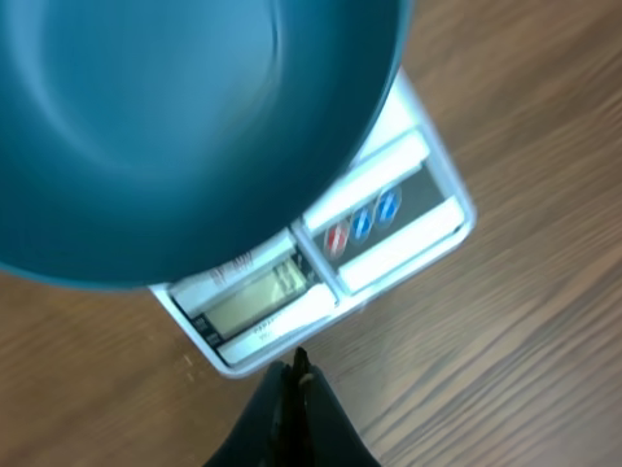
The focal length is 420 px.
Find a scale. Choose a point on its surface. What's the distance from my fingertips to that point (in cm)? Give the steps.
Where the fingertips would meet: at (295, 383), depth ≈ 9.5 cm
Scale: at (391, 218), depth ≈ 20.4 cm
Forward = object depth − fingertip depth = 20.4 − 9.5 = 10.9 cm
Right of the fingertips ≈ 4.5 cm
Down from the fingertips ≈ -4.1 cm
Distance = √(forward² + right² + down²) = √(10.9² + 4.5² + (-4.1)²) = 12.5 cm
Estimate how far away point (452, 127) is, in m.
0.21
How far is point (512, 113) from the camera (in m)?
0.21
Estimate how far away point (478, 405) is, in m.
0.24
